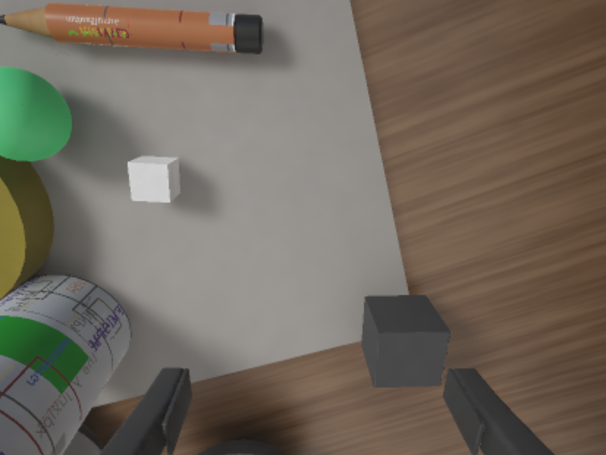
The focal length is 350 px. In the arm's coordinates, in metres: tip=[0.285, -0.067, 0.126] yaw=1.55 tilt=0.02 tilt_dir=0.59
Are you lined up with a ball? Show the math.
Ball: pixel (15, 113)
Where the gripper would land: (307, 285)
Offset right in the image ≈ -0.122 m
Offset up in the image ≈ 0.101 m
Image right, in the arm's axes = (cos(yaw), sin(yaw)) = (cos(1.55), sin(1.55)) = (0.021, 1.000)
Image up, in the arm's axes = (-sin(yaw), cos(yaw)) = (-1.000, 0.021)
Move = offset right * image right + offset up * image up = -0.122 * (0.021, 1.000) + 0.101 * (-1.000, 0.021) = (-0.104, -0.120) m
Target = tip + move = (0.285, -0.067) + (-0.104, -0.120) = (0.181, -0.187) m
Length of the move = sqrt((-0.104)^2 + (-0.120)^2) = 0.159 m
Lined up (within 0.02 m)? 0.159 >= 0.02, so no
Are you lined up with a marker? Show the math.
Marker: pixel (141, 27)
Where the gripper would land: (307, 285)
Offset right in the image ≈ -0.073 m
Offset up in the image ≈ 0.136 m
Image right, in the arm's axes = (cos(yaw), sin(yaw)) = (cos(1.55), sin(1.55)) = (0.021, 1.000)
Image up, in the arm's axes = (-sin(yaw), cos(yaw)) = (-1.000, 0.021)
Move = offset right * image right + offset up * image up = -0.073 * (0.021, 1.000) + 0.136 * (-1.000, 0.021) = (-0.138, -0.070) m
Target = tip + move = (0.285, -0.067) + (-0.138, -0.070) = (0.147, -0.137) m
Length of the move = sqrt((-0.138)^2 + (-0.070)^2) = 0.155 m
Lined up (within 0.02 m)? 0.155 >= 0.02, so no
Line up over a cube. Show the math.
Cube: pixel (404, 341)
Where the gripper would land: (307, 285)
Offset right in the image ≈ 0.050 m
Offset up in the image ≈ -0.013 m
Image right, in the arm's axes = (cos(yaw), sin(yaw)) = (cos(1.55), sin(1.55)) = (0.021, 1.000)
Image up, in the arm's axes = (-sin(yaw), cos(yaw)) = (-1.000, 0.021)
Move = offset right * image right + offset up * image up = 0.050 * (0.021, 1.000) + (-0.013) * (-1.000, 0.021) = (0.014, 0.050) m
Target = tip + move = (0.285, -0.067) + (0.014, 0.050) = (0.299, -0.017) m
Length of the move = sqrt(0.014^2 + 0.050^2) = 0.052 m
Lined up before moving (within 0.02 m)? 0.052 >= 0.02, so no
